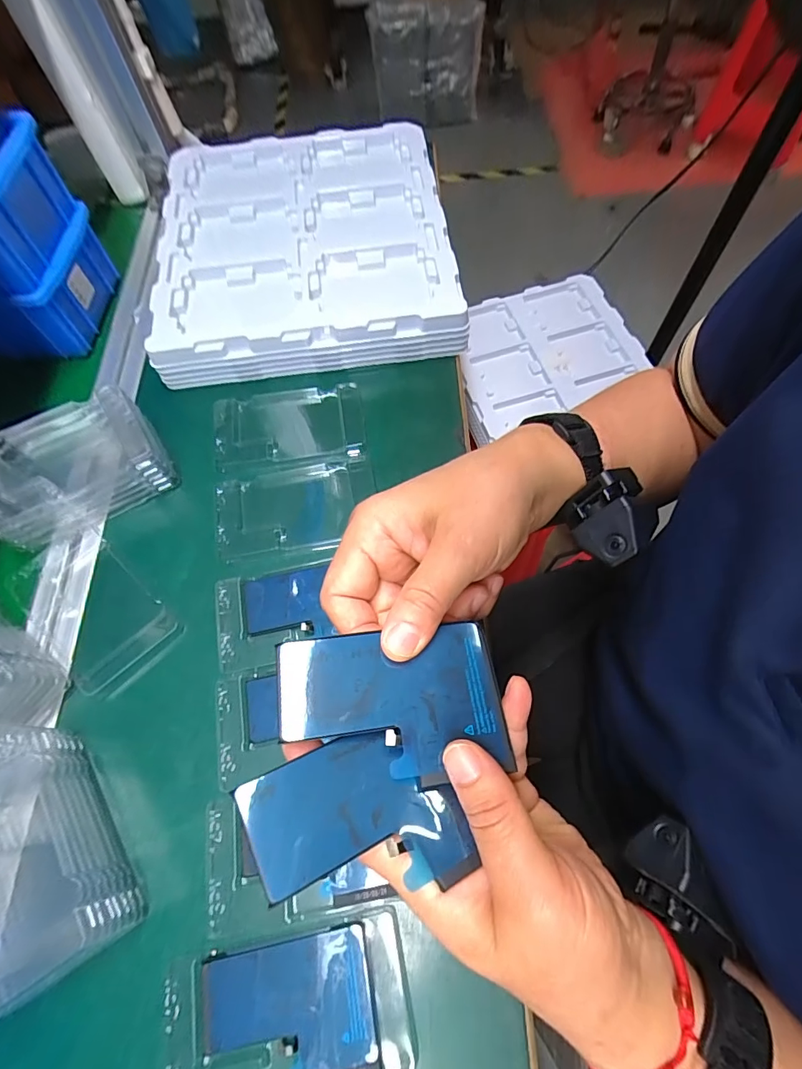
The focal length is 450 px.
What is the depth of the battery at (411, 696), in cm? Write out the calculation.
Opposite edges: (278, 702), (501, 702)
Physical size ~ 9.0 cm
Size in the image = 501 - 278 = 223 px
Depth = focal length * physical size / size in the image = 450 * 9.0 / 223 = 18.2 cm
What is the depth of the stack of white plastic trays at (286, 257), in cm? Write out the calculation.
Opposite edges: (149, 304), (467, 304)
Physical size ~ 32.5 cm
Size in the image = 467 - 149 = 318 px
Depth = focal length * physical size / size in the image = 450 * 32.5 / 318 = 46.0 cm
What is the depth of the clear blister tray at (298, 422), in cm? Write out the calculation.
Opposite edges: (214, 439), (364, 419)
Physical size ~ 13.2 cm
Size in the image = sqrt((364 - 214)**2 + (439 - 419)**2) = 151 px
Depth = focal length * physical size / size in the image = 450 * 13.2 / 151 = 39.3 cm
